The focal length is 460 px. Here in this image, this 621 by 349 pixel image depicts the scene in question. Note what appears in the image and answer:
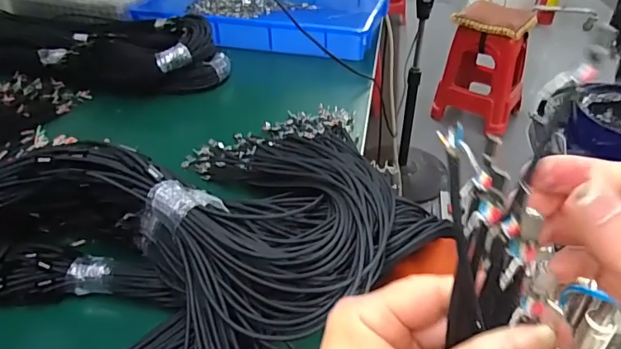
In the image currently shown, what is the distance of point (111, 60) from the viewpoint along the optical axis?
90.4 centimetres

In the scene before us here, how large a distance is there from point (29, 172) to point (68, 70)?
0.50m

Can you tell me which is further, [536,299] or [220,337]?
[220,337]

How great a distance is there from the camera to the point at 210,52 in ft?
3.01

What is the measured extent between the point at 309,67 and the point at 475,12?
1403 mm

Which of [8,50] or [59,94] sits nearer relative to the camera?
[59,94]

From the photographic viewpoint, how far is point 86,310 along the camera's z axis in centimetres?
52.7

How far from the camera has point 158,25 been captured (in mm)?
1012

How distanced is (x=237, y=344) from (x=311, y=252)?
96mm

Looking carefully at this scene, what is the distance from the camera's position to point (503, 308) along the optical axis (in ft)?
0.61

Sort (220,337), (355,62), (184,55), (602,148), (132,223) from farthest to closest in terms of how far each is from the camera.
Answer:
(355,62)
(184,55)
(602,148)
(132,223)
(220,337)

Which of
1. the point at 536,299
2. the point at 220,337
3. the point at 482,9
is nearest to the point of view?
the point at 536,299

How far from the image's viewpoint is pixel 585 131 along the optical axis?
27.17 inches

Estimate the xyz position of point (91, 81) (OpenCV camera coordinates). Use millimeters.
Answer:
(-410, -178, 898)

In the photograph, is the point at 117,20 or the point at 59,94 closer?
the point at 59,94

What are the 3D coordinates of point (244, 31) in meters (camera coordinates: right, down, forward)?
(-0.146, -0.325, 1.051)

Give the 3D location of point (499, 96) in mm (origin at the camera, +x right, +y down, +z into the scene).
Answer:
(947, -394, 2252)

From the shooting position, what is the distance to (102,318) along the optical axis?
1.721ft

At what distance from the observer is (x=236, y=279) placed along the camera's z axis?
0.41 metres

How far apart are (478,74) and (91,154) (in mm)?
2461

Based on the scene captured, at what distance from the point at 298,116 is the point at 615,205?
2.206 feet

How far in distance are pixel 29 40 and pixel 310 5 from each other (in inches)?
28.08

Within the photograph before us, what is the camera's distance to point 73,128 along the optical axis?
0.82 meters
